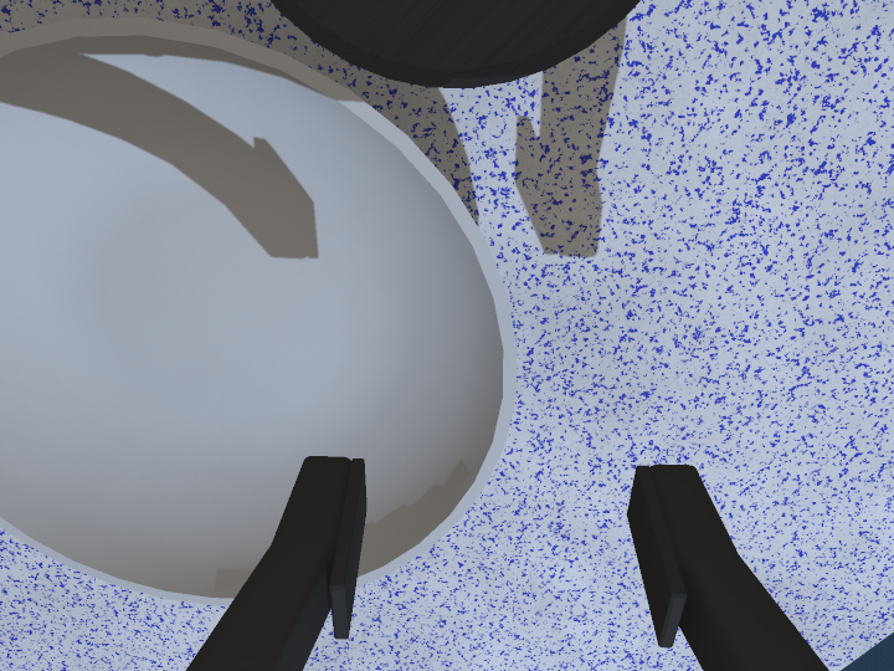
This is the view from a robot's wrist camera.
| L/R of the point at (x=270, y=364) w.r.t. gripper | left |
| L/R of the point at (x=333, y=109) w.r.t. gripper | left |
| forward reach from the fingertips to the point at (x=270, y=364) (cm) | 5 |
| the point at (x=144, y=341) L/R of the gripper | left |
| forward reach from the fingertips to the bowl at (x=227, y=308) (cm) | 5 |
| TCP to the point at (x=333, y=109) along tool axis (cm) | 4 |
